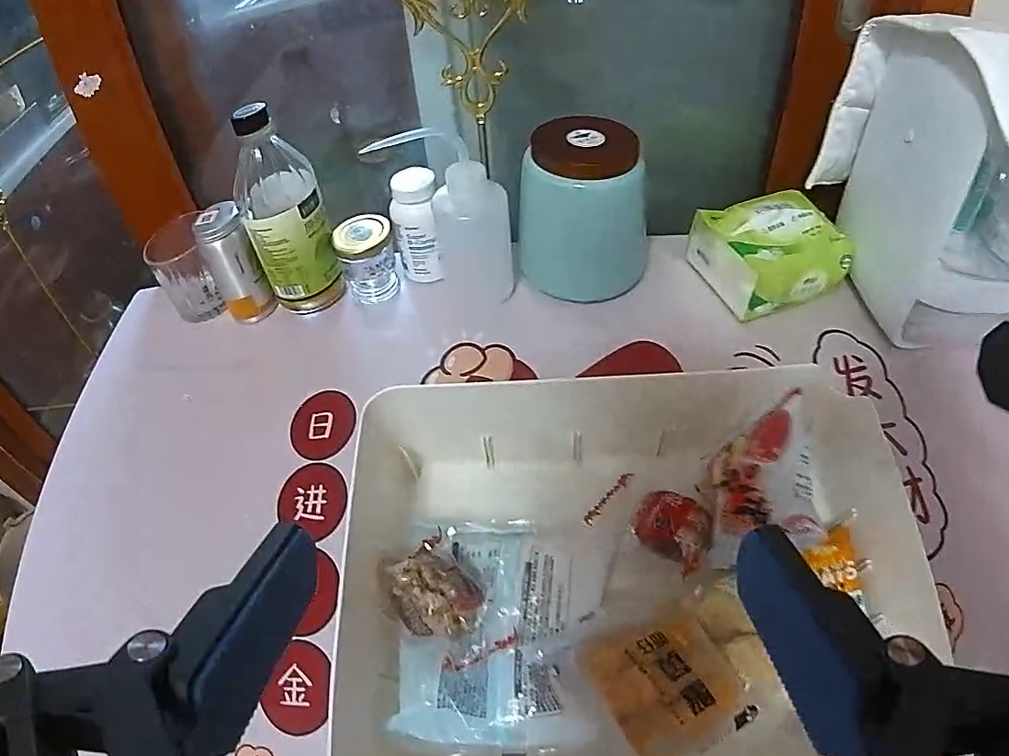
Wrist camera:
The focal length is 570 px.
<question>Placing cropped thumbnails of the white appliance near (970, 233) and the teal canister near (582, 179) side by side in their original left-to-right order, which would be at the left end, the teal canister near (582, 179) or the white appliance near (970, 233)?</question>
<answer>the teal canister</answer>
<question>After turning the image 90 degrees clockwise, is the teal canister near (582, 179) below or above the white appliance near (970, 233)?</question>
<answer>above</answer>
